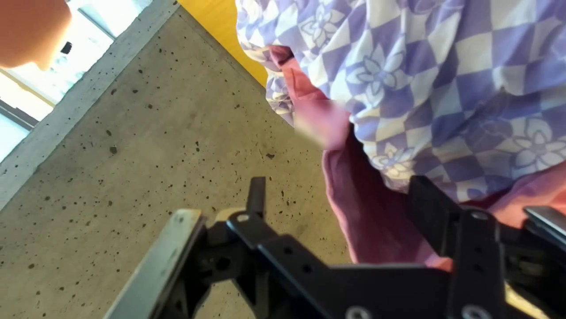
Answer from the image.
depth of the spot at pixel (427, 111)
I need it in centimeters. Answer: 15.0
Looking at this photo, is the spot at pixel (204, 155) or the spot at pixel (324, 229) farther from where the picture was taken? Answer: spot at pixel (324, 229)
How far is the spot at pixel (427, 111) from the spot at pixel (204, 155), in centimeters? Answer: 25.2
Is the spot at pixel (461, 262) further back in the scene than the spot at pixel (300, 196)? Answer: no
